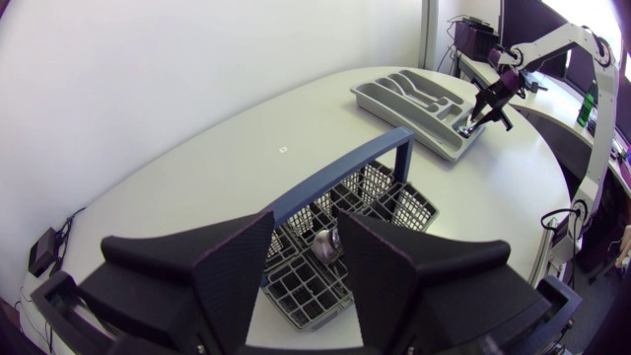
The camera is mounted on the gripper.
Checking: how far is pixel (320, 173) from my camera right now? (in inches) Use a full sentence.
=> Pixel (320, 173) sits 7.1 inches from the camera.
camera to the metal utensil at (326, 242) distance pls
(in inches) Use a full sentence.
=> The metal utensil at (326, 242) is at a depth of 8.1 inches.
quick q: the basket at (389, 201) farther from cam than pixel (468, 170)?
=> No.
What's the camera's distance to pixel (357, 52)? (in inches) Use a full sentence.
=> The distance between the lens and pixel (357, 52) is 34.8 inches.
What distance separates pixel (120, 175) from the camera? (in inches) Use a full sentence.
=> Measured from the camera, pixel (120, 175) is 21.3 inches away.
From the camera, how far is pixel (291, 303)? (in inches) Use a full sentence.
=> The camera depth at pixel (291, 303) is 7.6 inches.
